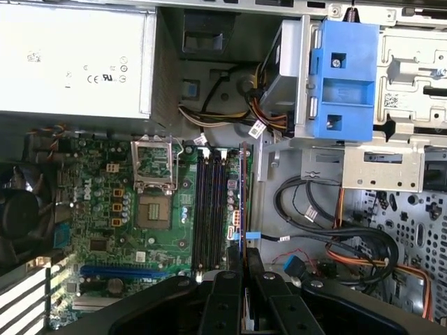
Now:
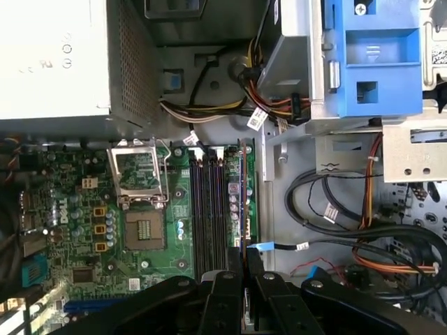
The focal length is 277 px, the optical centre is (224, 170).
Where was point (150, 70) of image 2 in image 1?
[174, 82]
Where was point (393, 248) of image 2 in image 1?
[360, 248]
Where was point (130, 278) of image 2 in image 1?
[138, 251]
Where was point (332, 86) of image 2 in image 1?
[311, 115]
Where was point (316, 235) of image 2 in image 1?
[297, 231]
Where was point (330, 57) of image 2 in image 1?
[311, 94]
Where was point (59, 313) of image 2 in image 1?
[75, 274]
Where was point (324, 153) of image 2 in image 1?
[308, 162]
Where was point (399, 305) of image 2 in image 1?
[354, 289]
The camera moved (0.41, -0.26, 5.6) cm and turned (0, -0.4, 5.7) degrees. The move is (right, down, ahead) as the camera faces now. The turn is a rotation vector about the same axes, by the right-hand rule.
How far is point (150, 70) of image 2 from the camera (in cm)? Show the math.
Same point in image 1: (174, 82)
Lens distortion: small
Without the rotation = (174, 82) rotated by (0, 0.4, -5.7) degrees = (168, 87)
Parallax in x = 168 - 150 = 18 px
Pixels from centre = 168 - 224 = -56 px
Depth = (focal length * move right - pixels from centre * move ahead) / parallax = (277 * 0.41 - (-56) * 5.6) / 18 = (113.57 - (-313.6)) / 18 = 427.17 / 18 = 23.7 cm
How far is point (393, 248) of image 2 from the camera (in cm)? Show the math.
Same point in image 1: (360, 248)
Lens distortion: small
Without the rotation = (360, 248) rotated by (0, 0.4, -5.7) degrees = (370, 234)
Parallax in x = 370 - 393 = -23 px
Pixels from centre = 370 - 224 = 146 px
Depth = (focal length * move right - pixels from centre * move ahead) / parallax = (277 * 0.41 - 146 * 5.6) / (-23) = (113.57 - 817.6) / (-23) = -704.03 / (-23) = 30.6 cm
